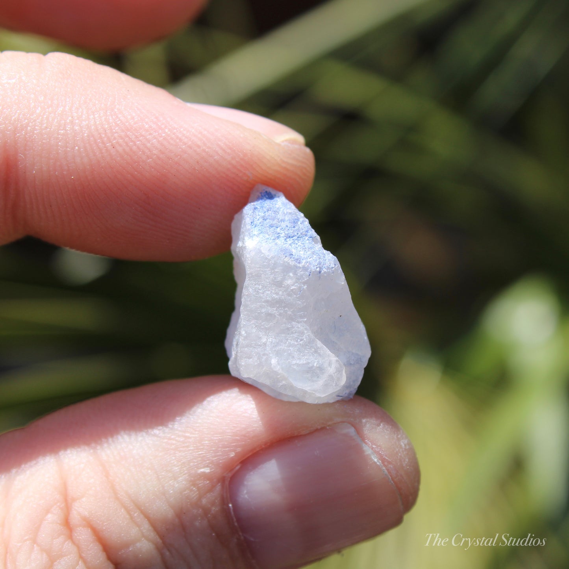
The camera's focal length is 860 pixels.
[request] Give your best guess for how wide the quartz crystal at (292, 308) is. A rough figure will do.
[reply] around 11 mm
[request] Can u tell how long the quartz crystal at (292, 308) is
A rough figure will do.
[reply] around 20 mm
